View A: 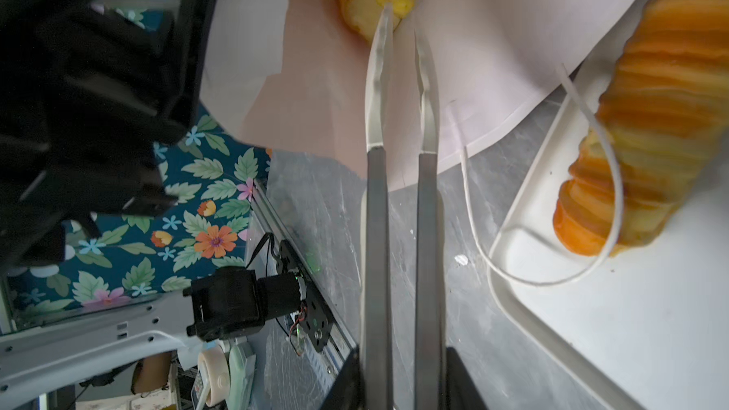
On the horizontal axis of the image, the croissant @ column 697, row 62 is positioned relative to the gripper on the right.
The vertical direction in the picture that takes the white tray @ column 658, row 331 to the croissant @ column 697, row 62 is up.
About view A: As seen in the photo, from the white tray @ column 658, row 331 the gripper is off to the left.
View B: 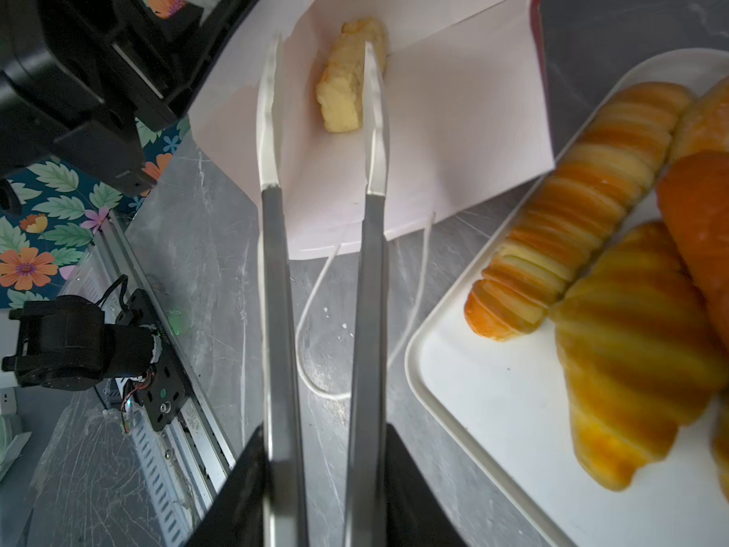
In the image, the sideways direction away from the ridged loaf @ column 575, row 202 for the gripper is left.
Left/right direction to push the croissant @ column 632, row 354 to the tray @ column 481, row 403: left.
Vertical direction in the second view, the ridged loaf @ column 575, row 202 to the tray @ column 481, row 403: down.
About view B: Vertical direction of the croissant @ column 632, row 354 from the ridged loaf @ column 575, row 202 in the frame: down
